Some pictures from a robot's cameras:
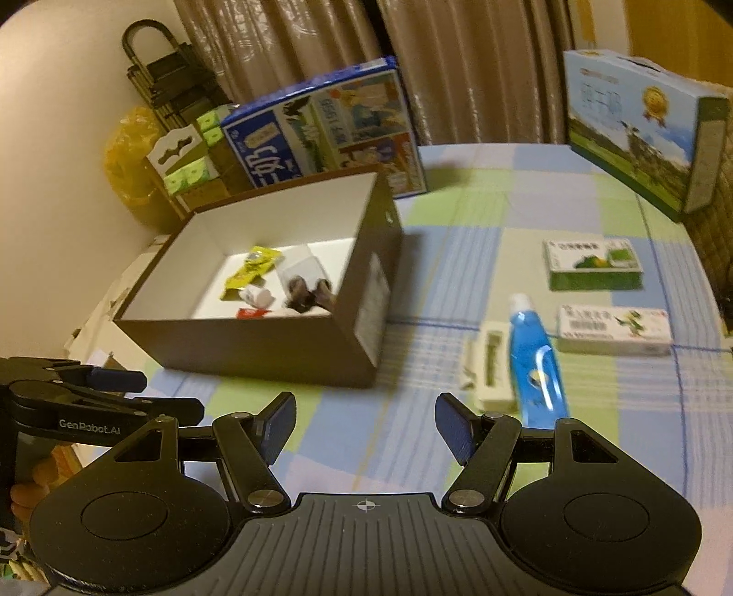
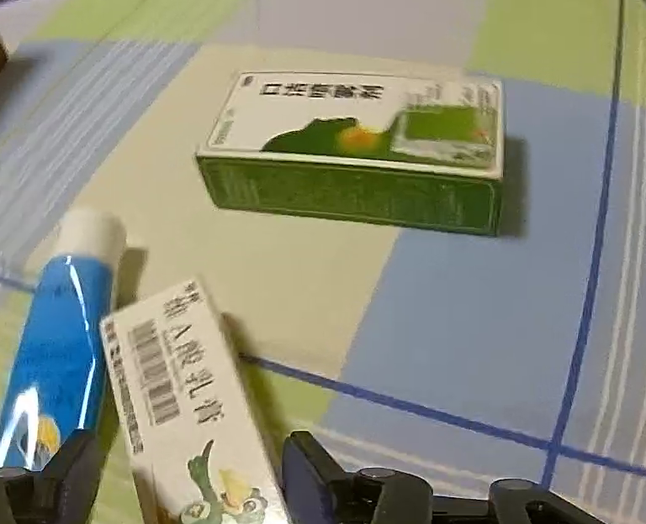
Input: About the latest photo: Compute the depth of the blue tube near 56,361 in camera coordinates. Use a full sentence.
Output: The blue tube near 56,361 sits 20.6 cm from the camera.
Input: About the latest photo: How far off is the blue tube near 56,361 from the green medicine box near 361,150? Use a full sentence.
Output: The straight-line distance between the green medicine box near 361,150 and the blue tube near 56,361 is 13.3 cm.
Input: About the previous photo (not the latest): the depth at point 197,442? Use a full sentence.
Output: In camera coordinates, point 197,442 has a depth of 8.0 cm.
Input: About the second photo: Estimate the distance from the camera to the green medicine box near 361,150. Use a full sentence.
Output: Along the camera's viewing axis, the green medicine box near 361,150 is 22.7 cm out.
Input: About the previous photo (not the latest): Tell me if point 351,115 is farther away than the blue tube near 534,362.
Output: Yes
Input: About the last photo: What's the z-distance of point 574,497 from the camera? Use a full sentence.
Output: The distance between the lens and point 574,497 is 17.3 cm.
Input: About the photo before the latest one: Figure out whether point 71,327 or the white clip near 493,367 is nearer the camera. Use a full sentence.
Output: Between the white clip near 493,367 and point 71,327, the lens is nearest to the white clip near 493,367.
